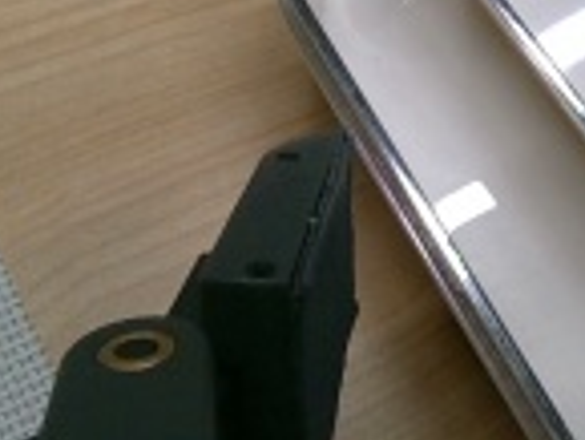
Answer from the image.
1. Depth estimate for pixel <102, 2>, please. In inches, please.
Approximately 6.4 inches.
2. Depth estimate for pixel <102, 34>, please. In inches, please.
Approximately 6.3 inches.
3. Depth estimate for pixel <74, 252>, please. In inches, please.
Approximately 5.5 inches.
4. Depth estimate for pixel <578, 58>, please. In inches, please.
Approximately 6.5 inches.
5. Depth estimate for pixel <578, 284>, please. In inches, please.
Approximately 5.6 inches.
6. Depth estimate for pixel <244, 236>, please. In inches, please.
Approximately 3.2 inches.
